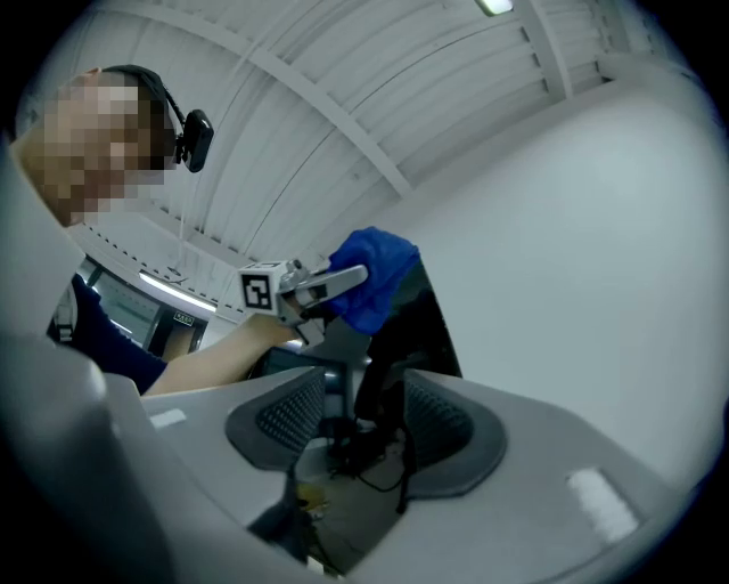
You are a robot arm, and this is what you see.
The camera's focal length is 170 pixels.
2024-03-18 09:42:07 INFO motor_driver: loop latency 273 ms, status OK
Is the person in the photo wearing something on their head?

Yes, they have a dark strap with a device on the front.

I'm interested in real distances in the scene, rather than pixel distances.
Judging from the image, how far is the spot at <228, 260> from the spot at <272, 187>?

~1.00m

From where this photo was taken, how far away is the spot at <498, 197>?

~0.69m

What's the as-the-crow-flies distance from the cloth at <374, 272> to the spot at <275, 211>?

~1.62m

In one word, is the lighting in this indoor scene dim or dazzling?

Dim

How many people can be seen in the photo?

Just one person

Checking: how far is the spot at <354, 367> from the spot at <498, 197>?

~0.99m

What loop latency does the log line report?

The log line reports a loop latency of 273 ms.

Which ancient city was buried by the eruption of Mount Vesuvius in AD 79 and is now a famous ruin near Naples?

Pompeii

